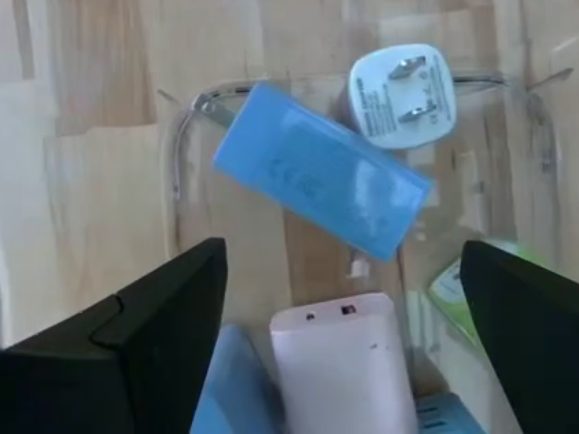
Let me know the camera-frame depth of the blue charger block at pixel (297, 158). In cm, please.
12.1 centimetres
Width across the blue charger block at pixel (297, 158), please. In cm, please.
2.6 centimetres
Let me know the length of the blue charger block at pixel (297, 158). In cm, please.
5.6 centimetres
